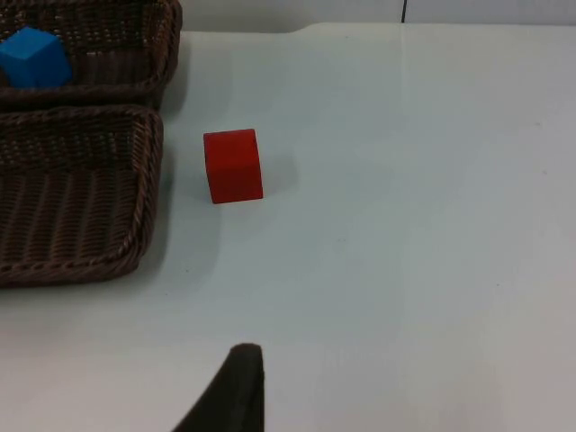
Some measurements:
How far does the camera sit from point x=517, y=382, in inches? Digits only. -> 15.8
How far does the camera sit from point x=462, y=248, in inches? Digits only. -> 19.0
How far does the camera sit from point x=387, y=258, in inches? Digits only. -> 18.8
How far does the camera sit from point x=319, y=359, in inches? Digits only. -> 16.5
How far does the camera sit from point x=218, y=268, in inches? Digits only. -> 18.8
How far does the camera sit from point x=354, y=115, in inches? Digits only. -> 23.8
